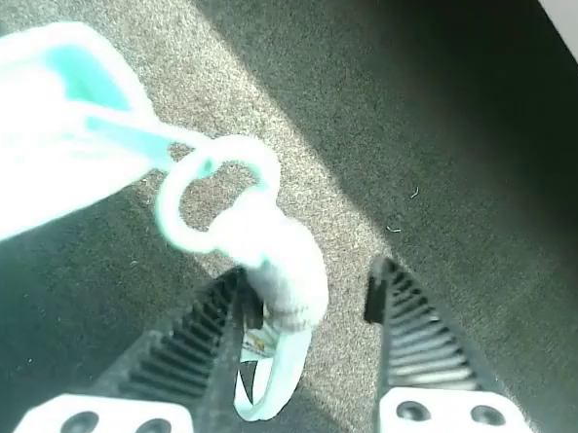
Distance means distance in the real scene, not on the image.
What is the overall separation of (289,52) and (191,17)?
0.060 m

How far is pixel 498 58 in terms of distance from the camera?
0.992ft

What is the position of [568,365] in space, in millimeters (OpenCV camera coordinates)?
(214, 114, 331)

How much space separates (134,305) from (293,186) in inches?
4.58

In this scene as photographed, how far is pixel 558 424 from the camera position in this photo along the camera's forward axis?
0.331m

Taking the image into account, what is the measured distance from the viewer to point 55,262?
9.66 inches

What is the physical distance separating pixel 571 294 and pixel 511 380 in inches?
3.18

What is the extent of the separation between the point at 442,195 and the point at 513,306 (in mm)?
101

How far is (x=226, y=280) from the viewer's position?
11.9 cm

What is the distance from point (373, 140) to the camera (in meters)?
0.285

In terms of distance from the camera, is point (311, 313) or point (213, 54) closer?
point (311, 313)

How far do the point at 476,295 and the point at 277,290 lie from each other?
9.50 inches

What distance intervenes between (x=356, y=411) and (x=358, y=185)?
15.0 cm

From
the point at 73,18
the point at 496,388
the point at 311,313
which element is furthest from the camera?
the point at 73,18

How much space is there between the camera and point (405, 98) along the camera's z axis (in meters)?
0.289

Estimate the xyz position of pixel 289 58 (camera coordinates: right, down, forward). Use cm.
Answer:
(0.1, -9.7, 27.0)

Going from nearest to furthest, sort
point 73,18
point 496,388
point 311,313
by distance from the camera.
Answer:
1. point 496,388
2. point 311,313
3. point 73,18

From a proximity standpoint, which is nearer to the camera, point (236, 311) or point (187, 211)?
point (236, 311)

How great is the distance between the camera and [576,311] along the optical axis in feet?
1.083

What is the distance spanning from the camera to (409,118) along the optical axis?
290 millimetres

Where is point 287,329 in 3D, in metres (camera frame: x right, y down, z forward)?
(0.000, 0.031, 0.120)

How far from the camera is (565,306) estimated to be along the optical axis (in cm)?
32.7
